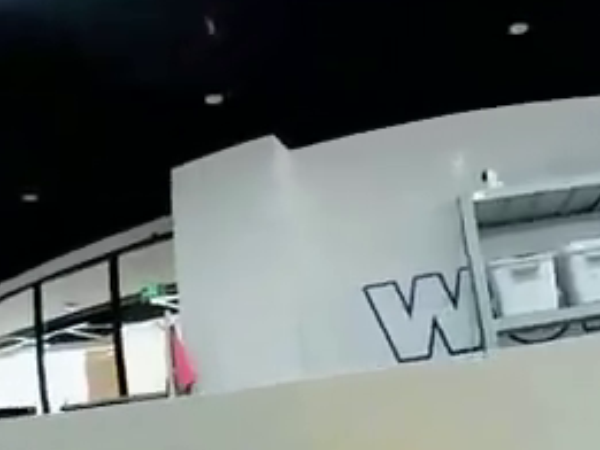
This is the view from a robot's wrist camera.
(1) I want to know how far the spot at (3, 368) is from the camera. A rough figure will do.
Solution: Approx. 4.02 m.
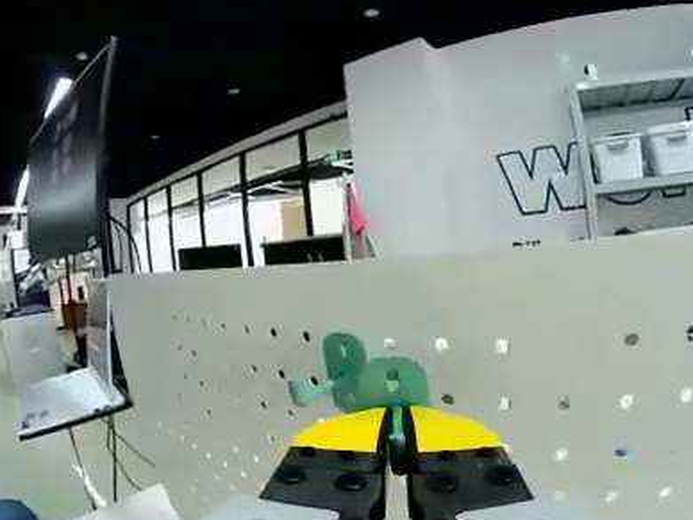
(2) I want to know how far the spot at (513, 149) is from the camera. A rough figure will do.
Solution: Approx. 2.32 m.
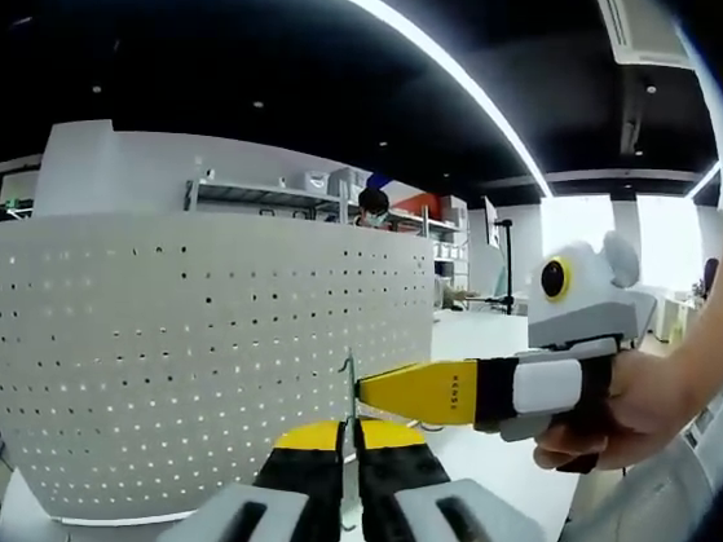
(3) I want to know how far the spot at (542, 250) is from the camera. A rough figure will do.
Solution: Approx. 4.70 m.
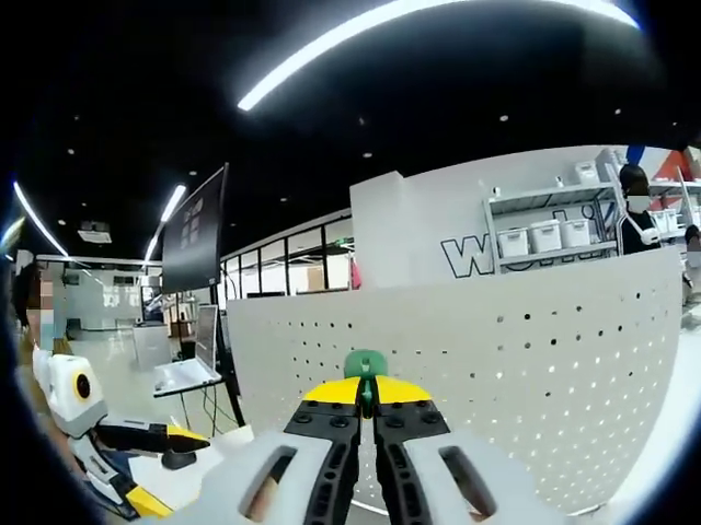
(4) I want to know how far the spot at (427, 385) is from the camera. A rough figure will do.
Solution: Approx. 0.20 m.
